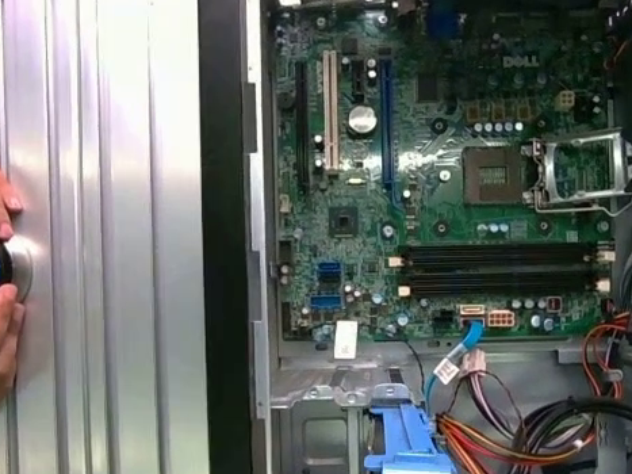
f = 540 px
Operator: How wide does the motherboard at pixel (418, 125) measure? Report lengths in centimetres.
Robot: 24.1 centimetres
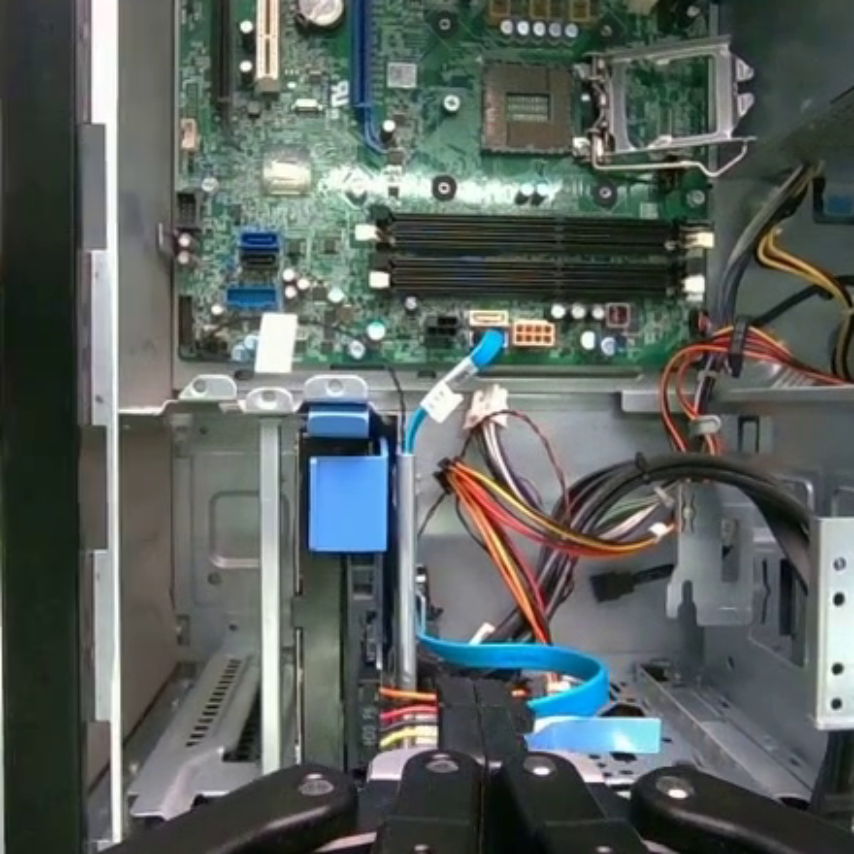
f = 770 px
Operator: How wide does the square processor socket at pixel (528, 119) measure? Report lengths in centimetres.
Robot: 4.0 centimetres
